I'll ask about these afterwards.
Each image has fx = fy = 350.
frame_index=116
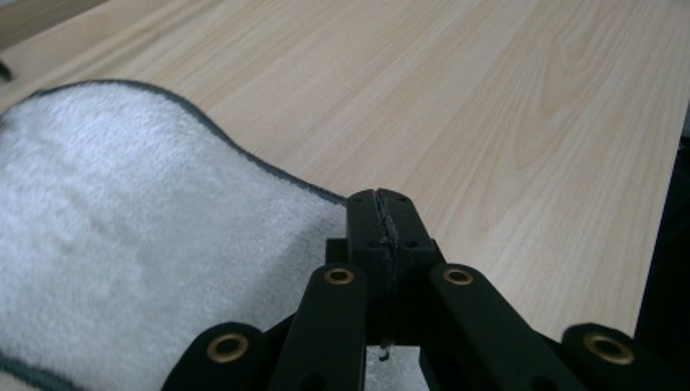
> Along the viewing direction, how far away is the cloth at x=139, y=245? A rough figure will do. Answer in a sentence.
It's roughly 12 cm from the lens.
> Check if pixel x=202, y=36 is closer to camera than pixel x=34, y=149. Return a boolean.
false
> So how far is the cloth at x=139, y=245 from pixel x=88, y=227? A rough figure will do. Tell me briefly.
Close to 2 cm.
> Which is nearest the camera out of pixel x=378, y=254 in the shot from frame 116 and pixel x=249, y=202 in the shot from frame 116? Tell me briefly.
Pixel x=378, y=254 in the shot from frame 116, it seems.
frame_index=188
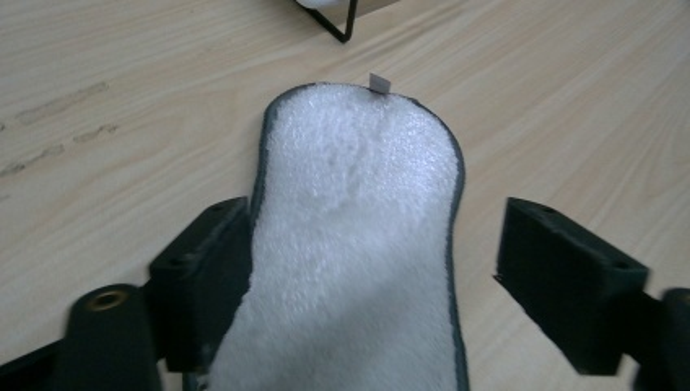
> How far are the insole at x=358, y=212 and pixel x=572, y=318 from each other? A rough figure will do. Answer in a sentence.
I'd say 10 cm.
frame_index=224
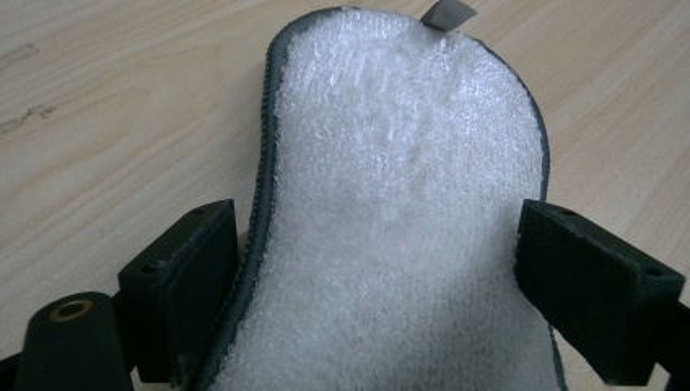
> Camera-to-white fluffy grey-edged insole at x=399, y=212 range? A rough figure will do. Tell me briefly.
Estimated at 9 cm.
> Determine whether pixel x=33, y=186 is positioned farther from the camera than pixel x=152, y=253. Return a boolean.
true
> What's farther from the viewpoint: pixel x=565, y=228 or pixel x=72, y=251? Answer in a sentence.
The more distant is pixel x=72, y=251.
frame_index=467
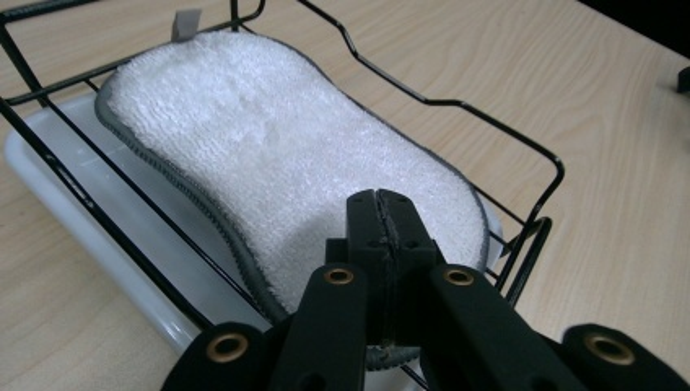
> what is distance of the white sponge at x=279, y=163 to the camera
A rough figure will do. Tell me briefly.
13 cm.
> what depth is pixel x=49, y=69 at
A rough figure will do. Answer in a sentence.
It's about 20 cm away.
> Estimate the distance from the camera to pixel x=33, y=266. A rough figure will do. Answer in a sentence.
It's roughly 14 cm from the lens.
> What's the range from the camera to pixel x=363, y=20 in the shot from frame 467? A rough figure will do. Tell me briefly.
30 cm or so.
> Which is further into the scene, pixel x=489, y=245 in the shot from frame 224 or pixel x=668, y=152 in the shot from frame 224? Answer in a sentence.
That's pixel x=668, y=152 in the shot from frame 224.
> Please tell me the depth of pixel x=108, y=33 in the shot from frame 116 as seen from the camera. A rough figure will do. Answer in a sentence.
It's roughly 15 cm from the lens.
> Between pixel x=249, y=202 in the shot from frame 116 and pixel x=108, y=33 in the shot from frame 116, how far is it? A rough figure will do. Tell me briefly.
About 10 cm apart.
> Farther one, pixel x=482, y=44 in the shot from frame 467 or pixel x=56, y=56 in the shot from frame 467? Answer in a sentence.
Pixel x=482, y=44 in the shot from frame 467 sits farther back.
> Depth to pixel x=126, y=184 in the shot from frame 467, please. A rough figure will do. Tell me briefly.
Estimated at 16 cm.
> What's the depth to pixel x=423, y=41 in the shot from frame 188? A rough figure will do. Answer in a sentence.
The camera is 23 cm from pixel x=423, y=41 in the shot from frame 188.
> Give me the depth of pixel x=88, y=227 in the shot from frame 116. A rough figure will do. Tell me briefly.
Maybe 12 cm.
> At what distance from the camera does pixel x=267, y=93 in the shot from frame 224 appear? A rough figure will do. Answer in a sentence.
I'd estimate 10 cm.
